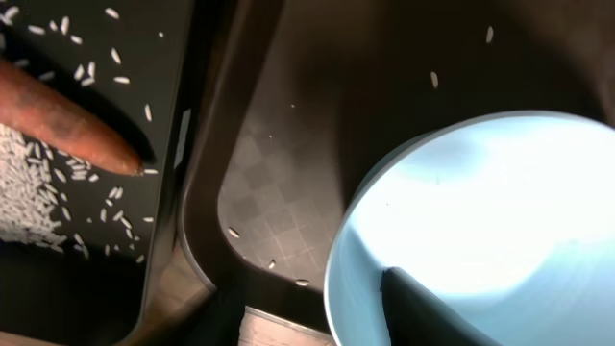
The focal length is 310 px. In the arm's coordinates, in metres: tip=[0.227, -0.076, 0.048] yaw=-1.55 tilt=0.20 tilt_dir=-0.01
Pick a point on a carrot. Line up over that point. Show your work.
Carrot: pixel (39, 111)
Going straight down, the gripper lands at: (307, 214)
Gap right in the picture ≈ -0.103 m
Gap up in the picture ≈ 0.048 m
Picture right, in the arm's axes = (cos(yaw), sin(yaw)) = (cos(-1.55), sin(-1.55)) = (0.021, -1.000)
Picture up, in the arm's axes = (-sin(yaw), cos(yaw)) = (1.000, 0.021)
Move = gap right × picture right + gap up × picture up = -0.103 × (0.021, -1.000) + 0.048 × (1.000, 0.021) = (0.046, 0.104) m
Goal = tip + move = (0.227, -0.076) + (0.046, 0.104) = (0.273, 0.028) m
Length of the move = √(0.046² + 0.104²) = 0.114 m
Lined up before the move (within 0.02 m)? 0.114 ≥ 0.02, so no
